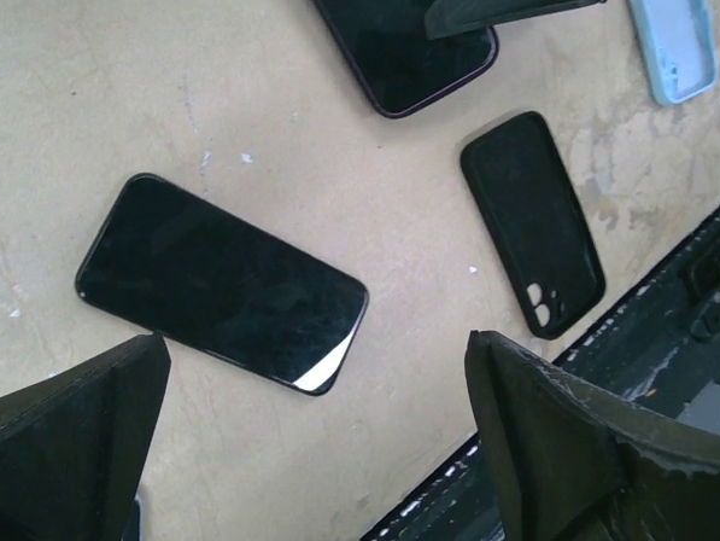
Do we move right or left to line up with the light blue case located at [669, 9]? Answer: right
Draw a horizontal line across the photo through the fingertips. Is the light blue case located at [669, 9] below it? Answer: no
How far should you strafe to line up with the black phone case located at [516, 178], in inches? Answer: right: 4.9 in
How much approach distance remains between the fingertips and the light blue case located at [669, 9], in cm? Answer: 34.9 cm
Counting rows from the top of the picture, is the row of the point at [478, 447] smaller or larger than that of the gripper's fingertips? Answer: larger
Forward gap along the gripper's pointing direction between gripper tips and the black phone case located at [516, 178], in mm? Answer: 197 mm
